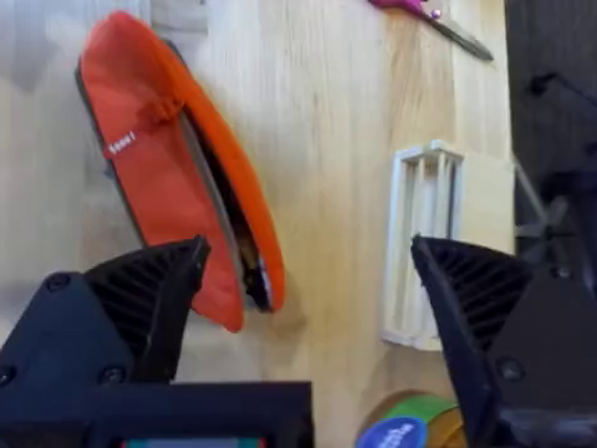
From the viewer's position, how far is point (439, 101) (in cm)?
49.5

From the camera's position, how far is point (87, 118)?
1.107ft

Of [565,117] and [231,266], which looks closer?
[231,266]

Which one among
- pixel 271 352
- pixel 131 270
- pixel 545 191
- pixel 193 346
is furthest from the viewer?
pixel 545 191

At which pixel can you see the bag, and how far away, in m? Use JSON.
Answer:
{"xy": [152, 162], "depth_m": 0.291}

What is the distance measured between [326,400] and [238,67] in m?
0.307

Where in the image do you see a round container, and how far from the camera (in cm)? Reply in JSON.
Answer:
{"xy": [402, 422], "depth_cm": 39.0}

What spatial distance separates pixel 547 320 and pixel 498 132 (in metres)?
0.464

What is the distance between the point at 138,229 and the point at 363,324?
0.226 meters

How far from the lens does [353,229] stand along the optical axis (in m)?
0.437

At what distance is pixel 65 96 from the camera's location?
333 millimetres

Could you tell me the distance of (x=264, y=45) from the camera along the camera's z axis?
0.402m

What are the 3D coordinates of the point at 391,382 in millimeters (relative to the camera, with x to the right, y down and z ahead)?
(92, 157, 452)

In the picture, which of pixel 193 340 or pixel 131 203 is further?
pixel 193 340

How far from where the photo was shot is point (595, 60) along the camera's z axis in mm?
2189

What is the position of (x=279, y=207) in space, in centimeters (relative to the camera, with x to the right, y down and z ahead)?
(-1.7, -1.5, 40.2)

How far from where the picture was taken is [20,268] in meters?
0.314

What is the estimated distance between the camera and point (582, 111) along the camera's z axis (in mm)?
2105

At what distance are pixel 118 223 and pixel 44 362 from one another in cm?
24.2
